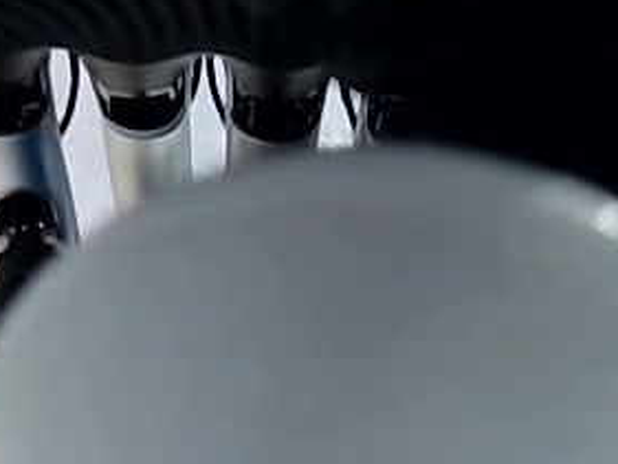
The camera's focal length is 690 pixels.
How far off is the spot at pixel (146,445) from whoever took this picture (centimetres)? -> About 8.6 centimetres.
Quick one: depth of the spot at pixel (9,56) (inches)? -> About 3.5 inches.
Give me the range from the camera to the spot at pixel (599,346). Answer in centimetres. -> About 7.8 centimetres.
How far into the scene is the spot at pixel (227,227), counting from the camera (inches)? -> About 3.3 inches.
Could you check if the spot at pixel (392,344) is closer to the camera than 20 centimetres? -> Yes.
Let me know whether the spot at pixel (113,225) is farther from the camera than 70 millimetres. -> Yes.
